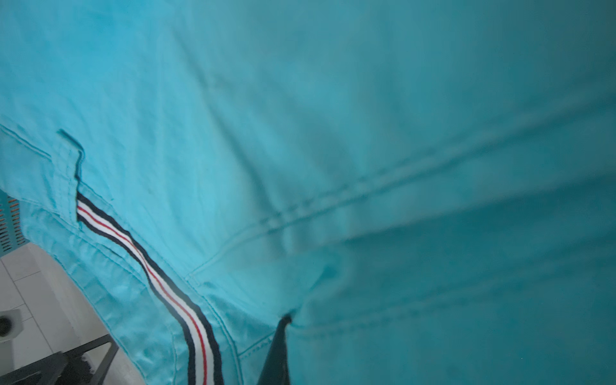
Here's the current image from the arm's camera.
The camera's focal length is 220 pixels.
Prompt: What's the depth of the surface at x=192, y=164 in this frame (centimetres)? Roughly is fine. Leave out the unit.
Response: 9

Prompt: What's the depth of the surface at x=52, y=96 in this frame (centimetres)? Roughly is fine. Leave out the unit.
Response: 14

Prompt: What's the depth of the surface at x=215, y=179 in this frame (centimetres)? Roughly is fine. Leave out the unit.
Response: 9

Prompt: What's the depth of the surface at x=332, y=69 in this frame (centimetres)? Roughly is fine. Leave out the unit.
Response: 6

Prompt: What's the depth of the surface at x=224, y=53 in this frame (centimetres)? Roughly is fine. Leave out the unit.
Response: 7

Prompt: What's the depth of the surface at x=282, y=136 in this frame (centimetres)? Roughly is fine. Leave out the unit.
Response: 7

